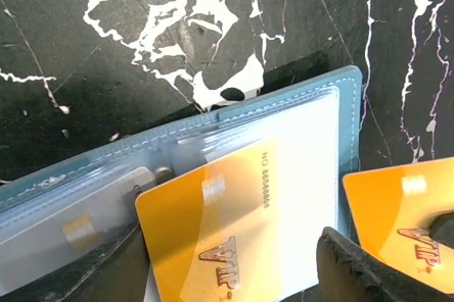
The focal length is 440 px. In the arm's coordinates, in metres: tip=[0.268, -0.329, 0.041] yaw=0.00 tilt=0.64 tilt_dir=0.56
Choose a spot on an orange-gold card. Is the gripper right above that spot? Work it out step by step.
Orange-gold card: at (210, 211)
Going straight down, the gripper lands at: (219, 220)
Error right in the image ≈ -0.003 m
Error up in the image ≈ 0.004 m
Image right, in the arm's axes = (cos(yaw), sin(yaw)) = (cos(0.00), sin(0.00)) = (1.000, 0.000)
Image up, in the arm's axes = (-sin(yaw), cos(yaw)) = (0.000, 1.000)
Move = error right × image right + error up × image up = -0.003 × (1.000, 0.000) + 0.004 × (0.000, 1.000) = (-0.003, 0.004) m
New position = tip + move = (0.268, -0.329) + (-0.003, 0.004) = (0.265, -0.325) m
Length of the move = √((-0.003)² + 0.004²) = 0.005 m
Lined up (within 0.02 m)? 0.005 < 0.02, so yes
